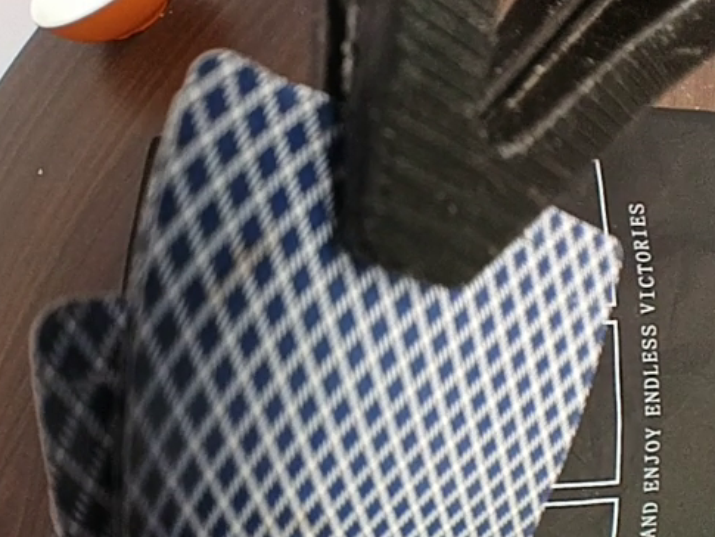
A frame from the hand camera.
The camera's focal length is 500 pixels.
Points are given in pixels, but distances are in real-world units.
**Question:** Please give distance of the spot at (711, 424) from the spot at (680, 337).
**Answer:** About 0.043 m.

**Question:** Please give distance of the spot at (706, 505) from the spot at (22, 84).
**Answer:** About 0.522 m.

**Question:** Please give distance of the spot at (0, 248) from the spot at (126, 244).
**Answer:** About 0.113 m.

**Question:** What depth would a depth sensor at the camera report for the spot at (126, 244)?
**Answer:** About 0.254 m.

